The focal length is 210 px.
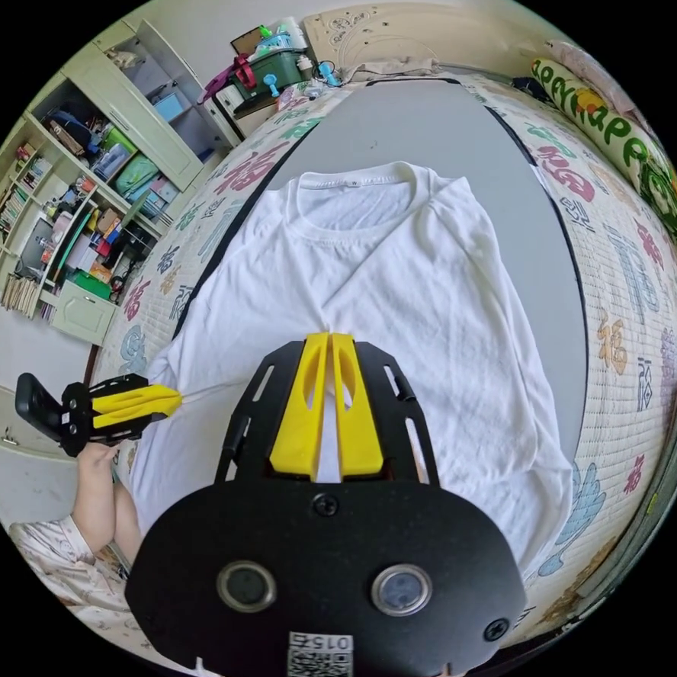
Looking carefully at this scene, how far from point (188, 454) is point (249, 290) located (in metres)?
0.300

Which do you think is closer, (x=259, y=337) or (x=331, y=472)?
(x=331, y=472)

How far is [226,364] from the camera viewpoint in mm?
314

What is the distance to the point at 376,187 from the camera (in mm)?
368

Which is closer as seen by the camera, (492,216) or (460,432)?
(460,432)

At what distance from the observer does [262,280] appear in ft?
1.189

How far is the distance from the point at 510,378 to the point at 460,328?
0.281 ft

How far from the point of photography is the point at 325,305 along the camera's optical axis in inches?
12.02

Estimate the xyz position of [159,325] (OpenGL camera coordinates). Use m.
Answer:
(-0.493, 0.039, -0.467)

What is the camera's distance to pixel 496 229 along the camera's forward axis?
0.271m

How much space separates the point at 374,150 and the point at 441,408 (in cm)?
59.8

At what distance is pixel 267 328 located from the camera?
0.322m

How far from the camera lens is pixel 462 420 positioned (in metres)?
0.203

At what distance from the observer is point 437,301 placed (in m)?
0.261

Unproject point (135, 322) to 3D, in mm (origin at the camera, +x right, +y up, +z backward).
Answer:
(-700, 60, -536)

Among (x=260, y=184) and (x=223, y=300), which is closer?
(x=223, y=300)

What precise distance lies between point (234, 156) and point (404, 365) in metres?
1.323
